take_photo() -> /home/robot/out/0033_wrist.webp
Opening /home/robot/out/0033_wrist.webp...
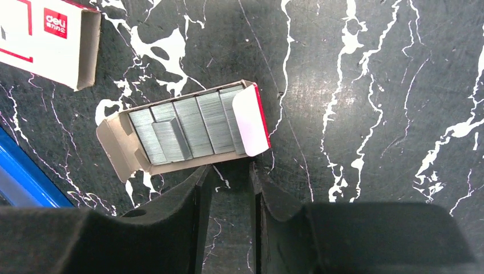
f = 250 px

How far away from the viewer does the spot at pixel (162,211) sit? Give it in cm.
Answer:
7.6
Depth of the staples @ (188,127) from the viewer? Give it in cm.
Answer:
13.9
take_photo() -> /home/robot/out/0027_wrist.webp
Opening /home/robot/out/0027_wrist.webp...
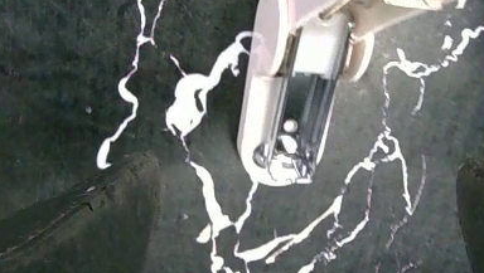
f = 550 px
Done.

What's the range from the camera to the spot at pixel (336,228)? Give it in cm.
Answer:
20.4
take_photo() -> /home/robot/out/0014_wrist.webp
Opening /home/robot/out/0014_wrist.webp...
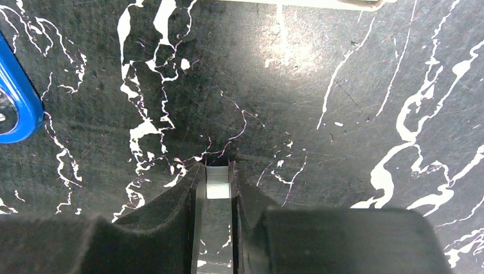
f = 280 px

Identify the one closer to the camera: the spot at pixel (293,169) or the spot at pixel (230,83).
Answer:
spot at pixel (230,83)
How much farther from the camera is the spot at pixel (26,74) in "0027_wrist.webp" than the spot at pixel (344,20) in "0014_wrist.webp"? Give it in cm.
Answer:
4.5
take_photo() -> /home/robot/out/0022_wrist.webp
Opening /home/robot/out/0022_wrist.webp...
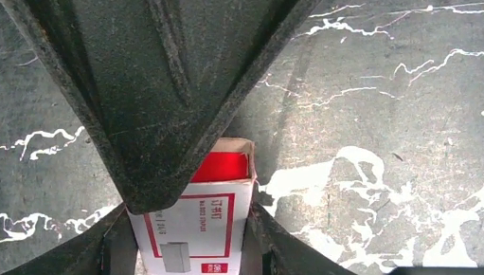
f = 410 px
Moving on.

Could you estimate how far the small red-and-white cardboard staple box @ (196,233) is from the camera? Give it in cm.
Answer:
13.3
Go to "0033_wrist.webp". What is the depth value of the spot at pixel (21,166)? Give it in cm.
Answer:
15.3
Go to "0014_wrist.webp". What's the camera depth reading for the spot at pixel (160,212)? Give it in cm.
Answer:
8.0
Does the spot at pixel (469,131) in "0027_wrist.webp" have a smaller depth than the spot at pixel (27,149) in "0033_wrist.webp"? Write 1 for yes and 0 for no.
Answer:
0
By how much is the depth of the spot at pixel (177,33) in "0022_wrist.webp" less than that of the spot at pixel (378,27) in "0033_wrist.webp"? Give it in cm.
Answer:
3.2
